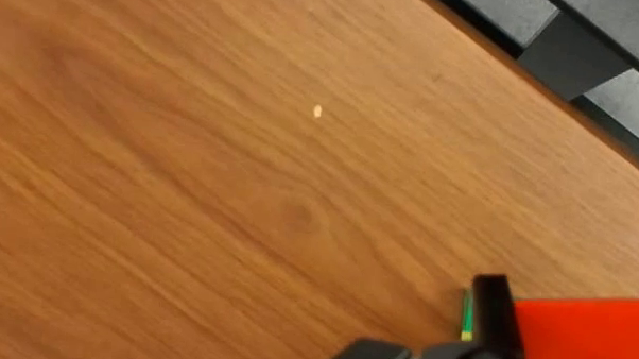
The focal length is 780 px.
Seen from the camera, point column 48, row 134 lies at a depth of forty-one centimetres.
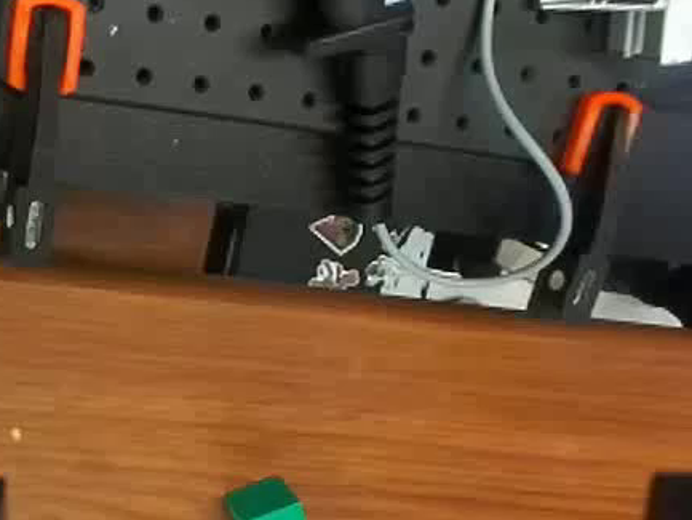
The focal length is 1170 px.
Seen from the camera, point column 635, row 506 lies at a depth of sixty-nine centimetres.
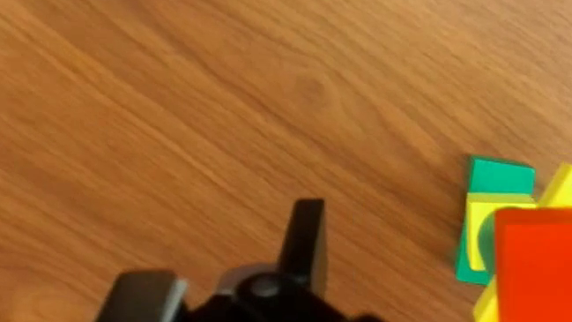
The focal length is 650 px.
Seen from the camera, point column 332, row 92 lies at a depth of thirty-five centimetres.
